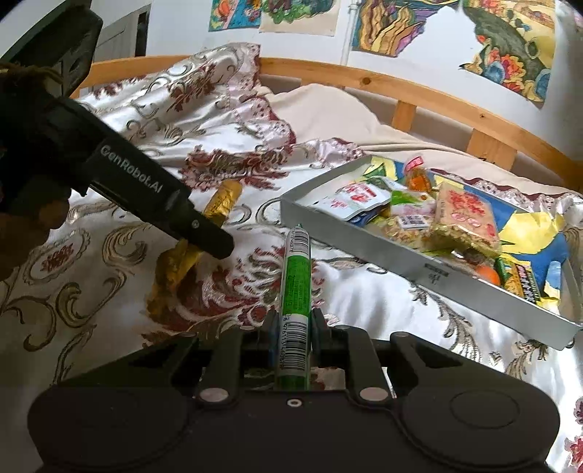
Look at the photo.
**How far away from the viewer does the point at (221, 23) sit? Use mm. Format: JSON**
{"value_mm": 676}

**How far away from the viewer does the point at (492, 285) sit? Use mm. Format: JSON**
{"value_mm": 182}

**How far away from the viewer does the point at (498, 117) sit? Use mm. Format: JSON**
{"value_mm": 417}

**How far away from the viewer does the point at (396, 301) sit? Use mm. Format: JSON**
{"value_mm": 207}

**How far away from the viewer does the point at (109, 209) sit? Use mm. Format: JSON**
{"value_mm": 253}

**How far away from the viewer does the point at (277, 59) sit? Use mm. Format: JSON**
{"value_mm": 619}

